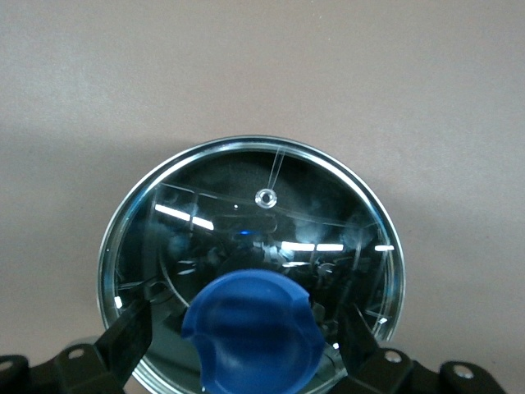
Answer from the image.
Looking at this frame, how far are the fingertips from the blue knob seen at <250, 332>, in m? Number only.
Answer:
0.031
